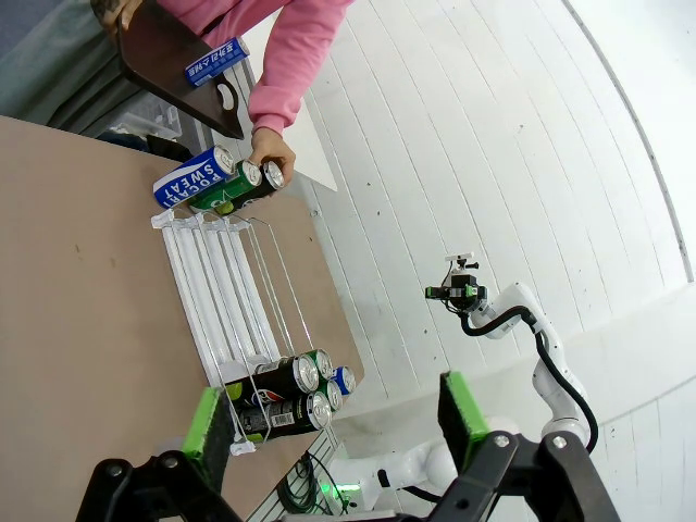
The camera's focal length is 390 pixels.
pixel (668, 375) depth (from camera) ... 5 ft.
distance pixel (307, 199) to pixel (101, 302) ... 6 ft.
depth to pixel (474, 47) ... 6 ft.
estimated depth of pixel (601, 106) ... 6 ft.
